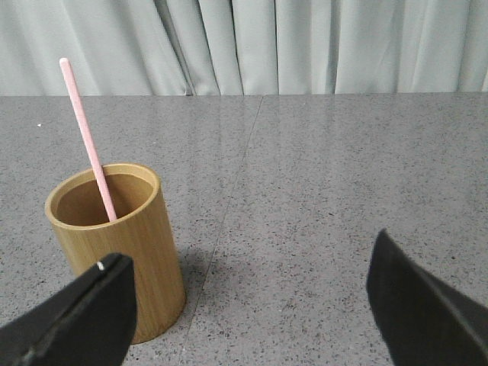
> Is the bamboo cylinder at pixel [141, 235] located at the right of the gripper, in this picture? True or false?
False
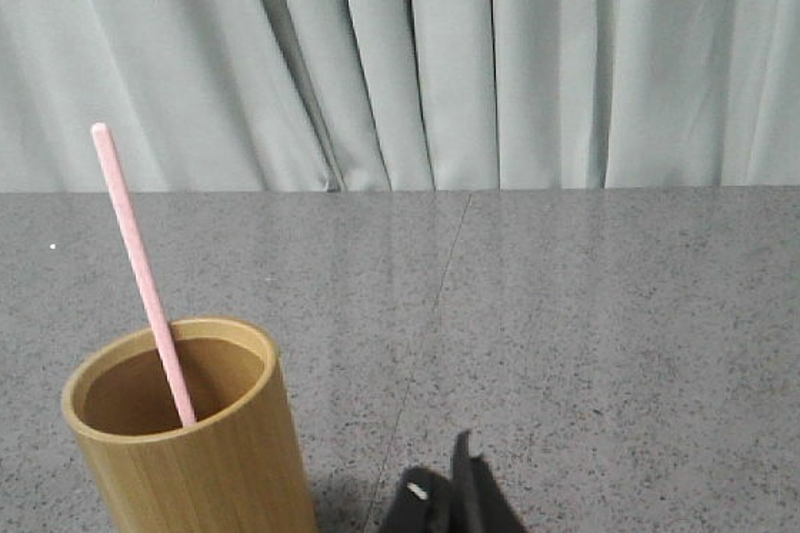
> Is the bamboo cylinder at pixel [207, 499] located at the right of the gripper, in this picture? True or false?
False
